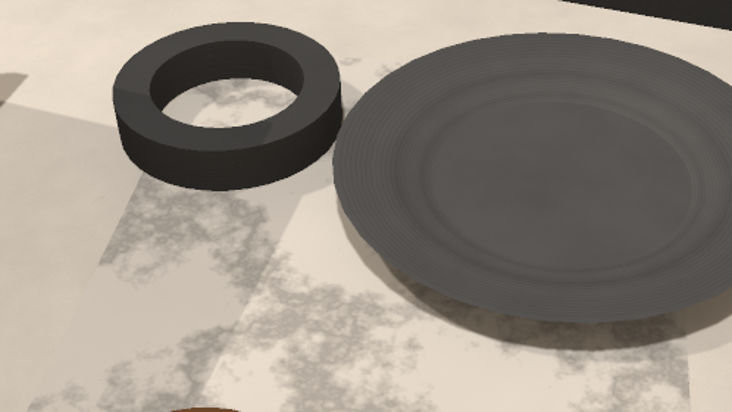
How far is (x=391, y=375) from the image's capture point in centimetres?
49.2

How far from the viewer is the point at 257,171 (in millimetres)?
581

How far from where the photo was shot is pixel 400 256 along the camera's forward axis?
52.2 cm

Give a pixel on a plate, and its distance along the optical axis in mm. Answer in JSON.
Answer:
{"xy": [563, 177], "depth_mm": 578}

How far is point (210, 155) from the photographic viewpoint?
57.1 centimetres

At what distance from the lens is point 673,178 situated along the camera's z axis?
0.575 metres

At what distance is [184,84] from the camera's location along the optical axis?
25.42 inches
